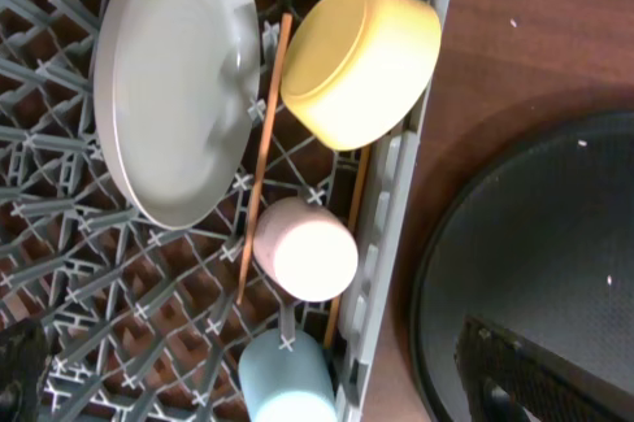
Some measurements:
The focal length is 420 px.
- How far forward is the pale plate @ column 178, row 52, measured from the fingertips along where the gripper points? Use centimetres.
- 22.5 centimetres
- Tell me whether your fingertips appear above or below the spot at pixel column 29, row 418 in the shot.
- Above
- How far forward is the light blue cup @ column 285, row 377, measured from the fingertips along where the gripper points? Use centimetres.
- 13.9 centimetres
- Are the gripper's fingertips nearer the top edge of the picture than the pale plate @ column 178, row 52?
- No
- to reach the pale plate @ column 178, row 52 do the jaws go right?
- No
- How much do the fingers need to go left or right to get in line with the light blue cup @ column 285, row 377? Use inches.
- 0.8 inches to the right
